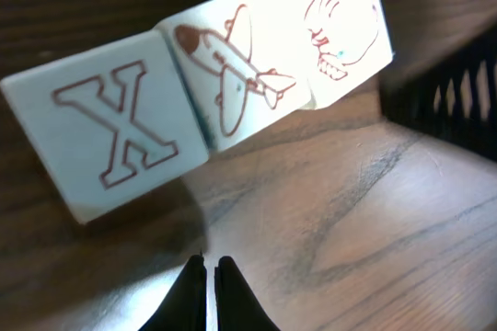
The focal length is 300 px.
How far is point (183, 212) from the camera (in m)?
0.10
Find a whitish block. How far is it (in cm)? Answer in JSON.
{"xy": [99, 102], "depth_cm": 5.4}
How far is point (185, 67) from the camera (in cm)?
6.0
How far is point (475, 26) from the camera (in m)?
0.14
